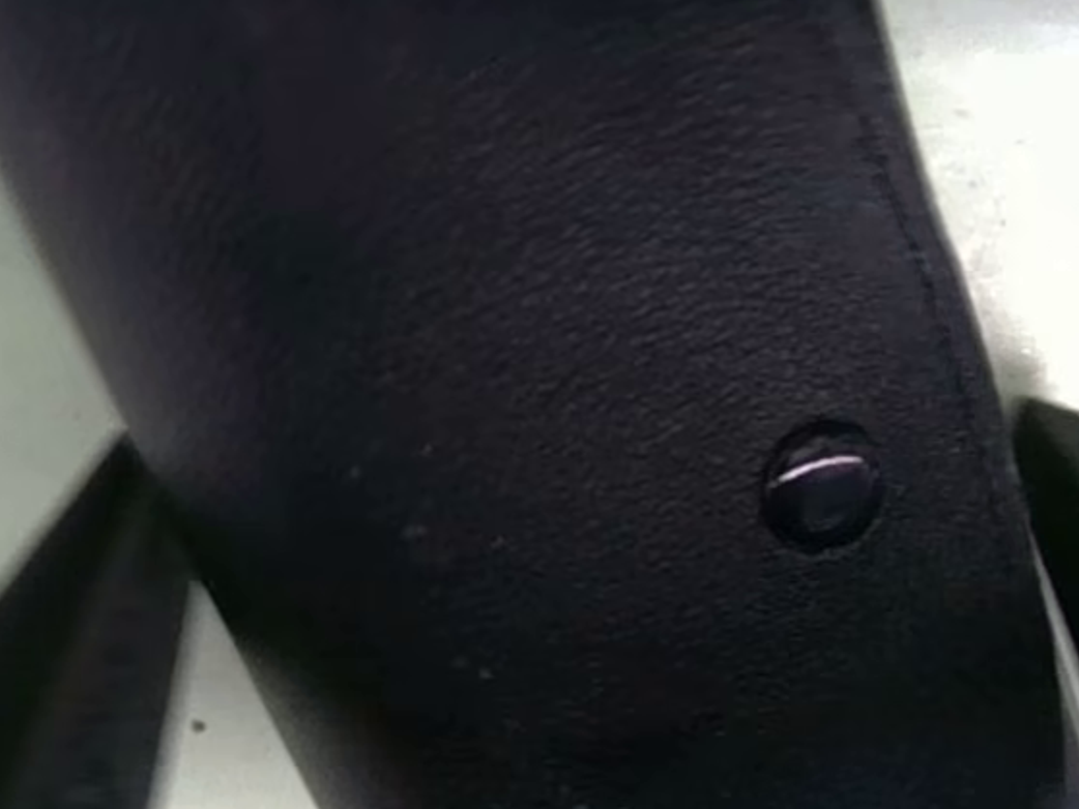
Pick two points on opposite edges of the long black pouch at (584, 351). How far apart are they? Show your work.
Physical span ≈ 6.1 cm
Opposite edges: (187, 550), (922, 183)
Span in pixels = √((922 − 187)² + (550 − 183)²) = 822 px
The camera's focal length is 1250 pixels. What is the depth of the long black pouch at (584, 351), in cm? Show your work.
Distance = focal length × physical span / span in pixels = 1250 × 6.1 / 822 = 9.3 cm
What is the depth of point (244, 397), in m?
0.087
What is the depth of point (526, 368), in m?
0.087
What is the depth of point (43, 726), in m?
0.082
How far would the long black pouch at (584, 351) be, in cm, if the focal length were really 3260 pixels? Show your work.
Distance = focal length × physical span / span in pixels = 3260 × 6.1 / 822 = 24.2 cm
